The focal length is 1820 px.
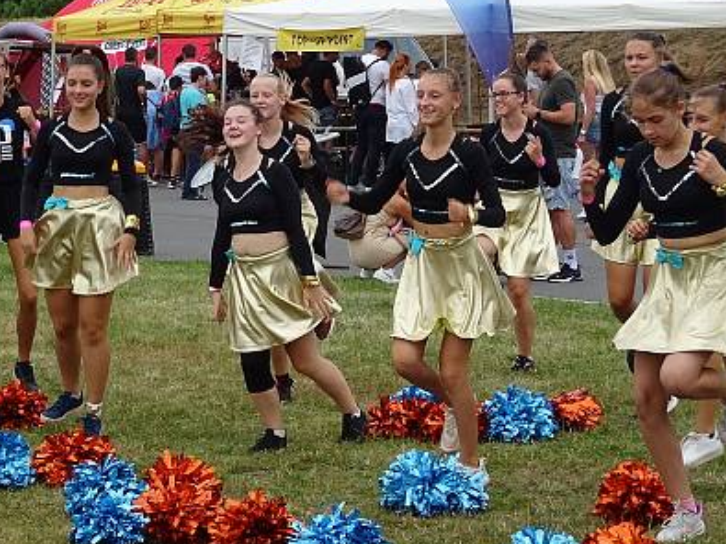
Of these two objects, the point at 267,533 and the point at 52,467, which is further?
the point at 52,467

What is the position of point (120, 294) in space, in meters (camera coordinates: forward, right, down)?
(15.66, -2.09, 0.20)

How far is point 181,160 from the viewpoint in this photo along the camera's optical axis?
29.6 m

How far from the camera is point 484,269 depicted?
841 centimetres

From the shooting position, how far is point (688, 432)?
9.48 metres

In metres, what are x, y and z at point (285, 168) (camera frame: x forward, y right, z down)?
(9.14, -0.39, -0.52)

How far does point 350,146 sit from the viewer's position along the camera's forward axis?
2900 centimetres

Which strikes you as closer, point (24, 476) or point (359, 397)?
point (24, 476)

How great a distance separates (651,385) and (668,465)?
0.34m

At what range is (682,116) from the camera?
759cm

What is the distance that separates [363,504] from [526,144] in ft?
12.9

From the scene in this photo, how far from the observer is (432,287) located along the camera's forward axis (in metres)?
8.37

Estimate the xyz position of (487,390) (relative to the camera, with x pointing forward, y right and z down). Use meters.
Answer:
(11.00, 0.75, 0.71)

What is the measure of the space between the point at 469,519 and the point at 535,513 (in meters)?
0.32

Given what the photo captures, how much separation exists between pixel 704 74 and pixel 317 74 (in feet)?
41.8

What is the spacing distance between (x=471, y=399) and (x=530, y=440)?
1.34m

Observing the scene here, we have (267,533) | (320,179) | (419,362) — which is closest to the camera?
(267,533)

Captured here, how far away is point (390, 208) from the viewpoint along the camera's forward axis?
8.60 m

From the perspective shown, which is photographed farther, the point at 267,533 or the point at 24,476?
the point at 24,476

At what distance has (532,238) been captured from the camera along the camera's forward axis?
38.0ft

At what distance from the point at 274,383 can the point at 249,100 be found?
148 centimetres

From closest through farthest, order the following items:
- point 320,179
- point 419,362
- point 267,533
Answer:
point 267,533 → point 419,362 → point 320,179

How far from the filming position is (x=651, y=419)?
7.20 metres
